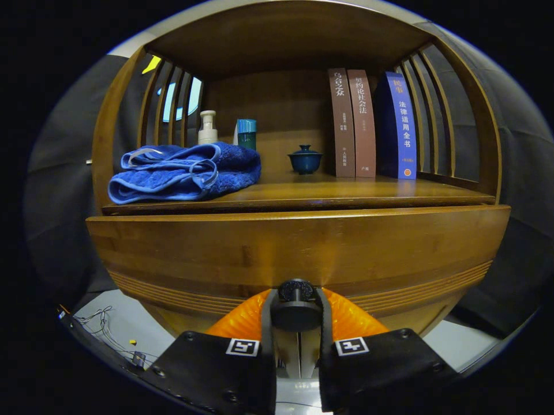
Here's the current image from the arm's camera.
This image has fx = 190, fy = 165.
Operator: What's the distance to the surface at (305, 158) from the camera position? No need to be exact.
Robot: Approx. 36 centimetres.
Operator: Estimate depth: the surface at (425, 264). No need to be exact.
Robot: Approx. 12 centimetres.
Operator: Quick one: depth of the surface at (336, 255)? No need to be exact.
Robot: Approx. 13 centimetres.
Operator: Looking at this photo, what's the depth of the surface at (362, 79)? No need to be exact.
Robot: Approx. 25 centimetres.
Operator: Tell me the distance between the camera and the surface at (317, 245). No need to be exact.
Robot: Approx. 12 centimetres.
Operator: I want to know how far the surface at (369, 267) is from the camera. No need to be exact.
Robot: Approx. 12 centimetres.
Operator: What's the distance to the surface at (167, 154) from the camera position? No need to be exact.
Robot: Approx. 20 centimetres.
Operator: What is the Euclidean distance between the surface at (369, 267) and the surface at (362, 79)? No need to be exact.
Robot: Approx. 37 centimetres.
